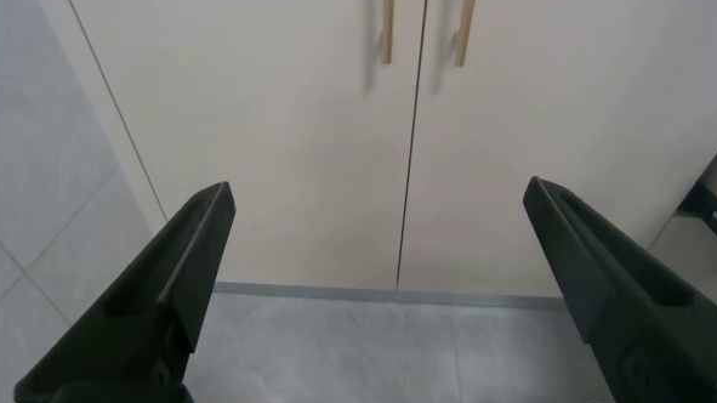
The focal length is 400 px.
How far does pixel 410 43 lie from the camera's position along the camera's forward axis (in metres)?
0.466

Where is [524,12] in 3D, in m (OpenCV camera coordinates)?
(0.179, -0.204, 0.436)

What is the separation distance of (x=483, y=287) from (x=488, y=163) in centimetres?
30.1

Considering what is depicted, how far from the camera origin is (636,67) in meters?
0.469

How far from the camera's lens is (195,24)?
465mm

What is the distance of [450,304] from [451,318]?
3.4 centimetres

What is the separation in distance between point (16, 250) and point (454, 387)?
0.728 m

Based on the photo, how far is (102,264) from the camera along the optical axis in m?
0.582

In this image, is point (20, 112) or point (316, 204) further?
point (316, 204)

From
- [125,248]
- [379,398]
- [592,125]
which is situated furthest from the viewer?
[379,398]

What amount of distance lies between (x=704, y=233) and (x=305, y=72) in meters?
0.667

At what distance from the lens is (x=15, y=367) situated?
44.4 cm

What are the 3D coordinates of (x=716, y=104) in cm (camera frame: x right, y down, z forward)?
(43.8, -11.8, 49.5)

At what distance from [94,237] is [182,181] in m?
0.147

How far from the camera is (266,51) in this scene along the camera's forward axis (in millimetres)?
483

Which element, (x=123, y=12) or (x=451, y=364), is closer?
(x=123, y=12)

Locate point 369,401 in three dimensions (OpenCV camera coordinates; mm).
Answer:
(20, 382, 750)

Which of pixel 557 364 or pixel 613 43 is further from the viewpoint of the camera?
pixel 557 364

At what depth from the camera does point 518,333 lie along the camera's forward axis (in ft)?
2.782

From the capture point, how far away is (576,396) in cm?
75.2

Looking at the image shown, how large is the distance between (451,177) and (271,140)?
26.9 centimetres

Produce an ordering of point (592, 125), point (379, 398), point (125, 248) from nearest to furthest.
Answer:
point (592, 125)
point (125, 248)
point (379, 398)

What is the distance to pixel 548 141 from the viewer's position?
1.777 ft
